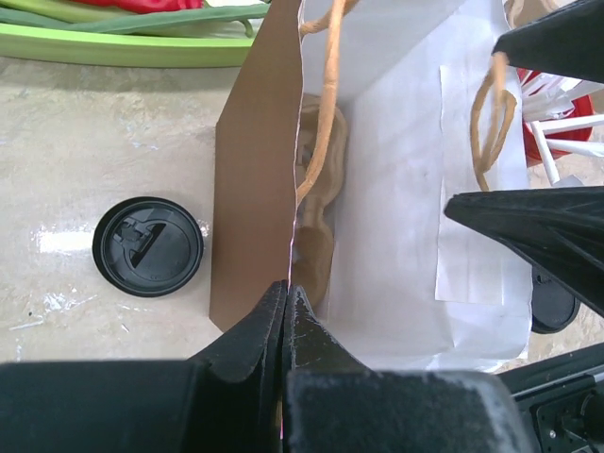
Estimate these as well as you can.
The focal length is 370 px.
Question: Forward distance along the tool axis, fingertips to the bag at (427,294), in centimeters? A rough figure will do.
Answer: 5

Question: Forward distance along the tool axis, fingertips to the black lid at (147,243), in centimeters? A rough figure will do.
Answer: 14

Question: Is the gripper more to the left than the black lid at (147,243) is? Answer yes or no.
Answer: no

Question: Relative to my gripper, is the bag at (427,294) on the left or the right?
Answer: right

